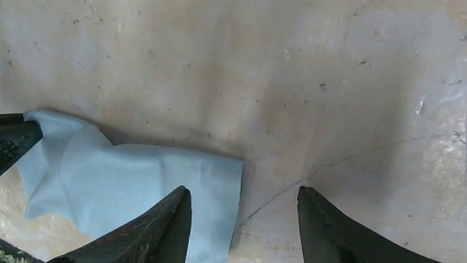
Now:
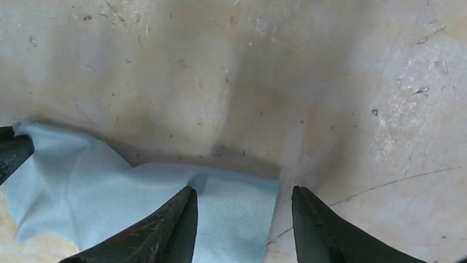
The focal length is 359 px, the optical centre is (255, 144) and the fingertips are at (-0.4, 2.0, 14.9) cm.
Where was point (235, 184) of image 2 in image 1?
[204, 165]
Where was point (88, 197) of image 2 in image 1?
[78, 175]
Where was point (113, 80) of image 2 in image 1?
[98, 74]
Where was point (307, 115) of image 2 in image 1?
[261, 94]
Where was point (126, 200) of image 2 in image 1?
[111, 178]
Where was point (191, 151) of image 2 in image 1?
[164, 134]
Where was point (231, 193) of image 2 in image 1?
[201, 174]
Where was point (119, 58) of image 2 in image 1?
[101, 54]
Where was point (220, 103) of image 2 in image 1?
[184, 88]
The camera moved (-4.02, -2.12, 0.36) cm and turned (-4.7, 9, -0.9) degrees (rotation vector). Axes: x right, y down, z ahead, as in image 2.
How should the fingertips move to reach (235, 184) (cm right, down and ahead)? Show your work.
In image 1: (204, 165)
Lens distortion: small
Without the rotation = (204, 165) rotated by (4.7, -9, 0.9) degrees = (145, 134)
Parallax in x = 145 - 235 = -90 px
Pixels from centre = 145 - 255 = -110 px
Depth = (focal length * move right - pixels from centre * move ahead) / parallax = (359 * (-4.02) - (-110) * 0.36) / (-90) = (-1443.18 - (-39.6)) / (-90) = -1403.58 / (-90) = 15.6 cm
Right of the camera = (x - centre x) * depth / focal length = (235 - 255) * 15.6 / 359 = -0.9 cm
Down from the camera = (y - centre y) * depth / focal length = (184 - 144) * 15.6 / 359 = 1.7 cm
Offset = (right, down, depth) - fingertips = (-0.9, 1.7, 15.6) - (-0.4, 2.0, 14.9) = (-0.5, -0.3, 0.7) cm
Would the fingertips close on that exact spot? maybe
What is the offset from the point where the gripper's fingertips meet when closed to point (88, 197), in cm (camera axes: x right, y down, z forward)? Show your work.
In image 1: (78, 175)
Lens distortion: small
Without the rotation = (78, 175) rotated by (4.7, -9, 0.9) degrees = (2, 143)
Parallax in x = 2 - 88 = -86 px
Pixels from centre = 2 - 255 = -253 px
Depth = (focal length * move right - pixels from centre * move ahead) / parallax = (359 * (-4.02) - (-253) * 0.36) / (-86) = (-1443.18 - (-91.08)) / (-86) = -1352.1 / (-86) = 15.7 cm
Right of the camera = (x - centre x) * depth / focal length = (88 - 255) * 15.7 / 359 = -7.3 cm
Down from the camera = (y - centre y) * depth / focal length = (197 - 144) * 15.7 / 359 = 2.3 cm
Offset = (right, down, depth) - fingertips = (-7.3, 2.3, 15.7) - (-0.4, 2.0, 14.9) = (-6.9, 0.3, 0.8) cm
Would the fingertips close on that exact spot? no
